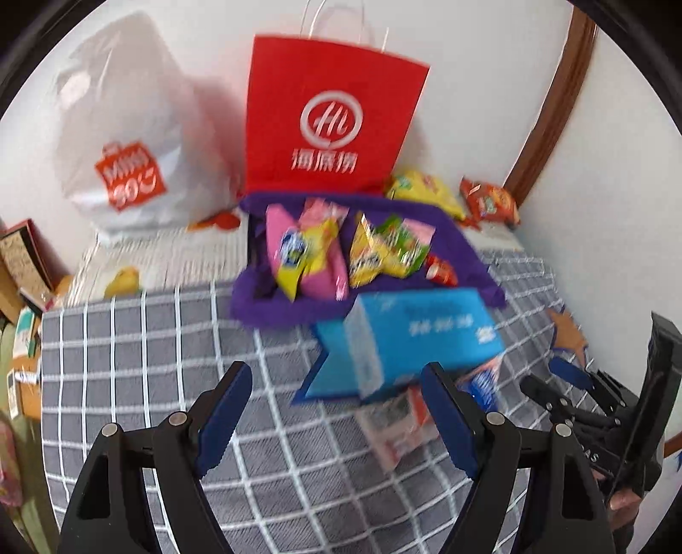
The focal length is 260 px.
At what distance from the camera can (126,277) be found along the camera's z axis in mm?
261

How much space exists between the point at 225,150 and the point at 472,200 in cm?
52.9

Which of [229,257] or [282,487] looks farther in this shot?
[229,257]

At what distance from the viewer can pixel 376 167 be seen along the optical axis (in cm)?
36.6

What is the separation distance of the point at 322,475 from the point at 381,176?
1.323ft

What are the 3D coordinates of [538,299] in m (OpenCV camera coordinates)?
(0.389, 0.007, 0.394)

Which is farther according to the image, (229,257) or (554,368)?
(229,257)

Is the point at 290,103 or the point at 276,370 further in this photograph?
the point at 290,103

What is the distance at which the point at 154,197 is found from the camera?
26.0 cm

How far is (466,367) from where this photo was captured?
0.750 feet

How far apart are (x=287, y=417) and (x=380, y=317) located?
122 millimetres

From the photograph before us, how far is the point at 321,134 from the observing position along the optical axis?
0.309 metres

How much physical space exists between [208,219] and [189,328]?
0.191 meters

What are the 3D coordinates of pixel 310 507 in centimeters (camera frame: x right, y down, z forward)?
(-2.1, 17.4, 16.4)

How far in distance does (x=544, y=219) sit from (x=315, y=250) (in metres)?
0.672

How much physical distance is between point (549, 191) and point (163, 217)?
2.797 ft

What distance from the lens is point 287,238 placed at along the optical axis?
0.817 feet

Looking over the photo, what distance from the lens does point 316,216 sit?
1.054 feet

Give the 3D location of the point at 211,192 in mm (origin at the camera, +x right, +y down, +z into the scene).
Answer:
(-177, -147, 321)

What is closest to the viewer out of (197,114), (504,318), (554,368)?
(554,368)

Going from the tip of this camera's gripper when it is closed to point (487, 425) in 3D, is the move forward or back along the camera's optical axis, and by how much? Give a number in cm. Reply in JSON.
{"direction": "back", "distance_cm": 6.5}

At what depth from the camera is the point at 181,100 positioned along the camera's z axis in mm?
195

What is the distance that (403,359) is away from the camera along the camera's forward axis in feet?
0.691

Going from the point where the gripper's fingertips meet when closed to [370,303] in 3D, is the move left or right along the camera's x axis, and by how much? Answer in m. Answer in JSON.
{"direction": "right", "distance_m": 0.031}

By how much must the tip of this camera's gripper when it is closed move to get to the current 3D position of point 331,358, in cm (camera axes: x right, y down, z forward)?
(-0.5, 2.8, 12.8)

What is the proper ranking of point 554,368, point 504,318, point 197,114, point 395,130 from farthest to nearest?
point 504,318, point 395,130, point 197,114, point 554,368

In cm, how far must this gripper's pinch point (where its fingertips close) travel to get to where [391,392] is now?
11.8
